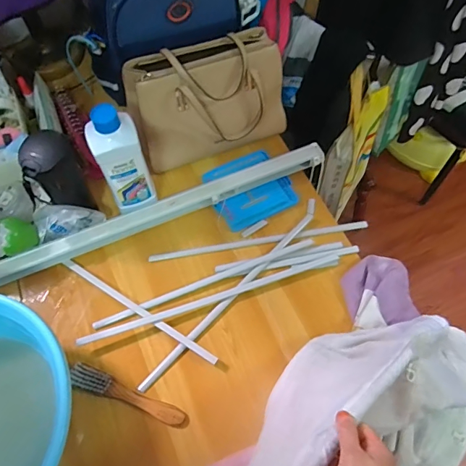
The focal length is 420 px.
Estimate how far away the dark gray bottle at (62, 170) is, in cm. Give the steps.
Edge pixels: (29, 135), (97, 209)
Physical span: about 18.3 cm
Span in the image = sqrt((97 - 29)^2 + (209 - 135)^2) = 100 px
Depth = focal length * physical span / span in the image = 420 * 18.3 / 100 = 76.9 cm
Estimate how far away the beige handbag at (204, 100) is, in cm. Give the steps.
Edge pixels: (126, 108), (281, 57)
Physical span: about 32.1 cm
Span in the image = sqrt((281 - 126)^2 + (108 - 57)^2) = 163 px
Depth = focal length * physical span / span in the image = 420 * 32.1 / 163 = 82.7 cm
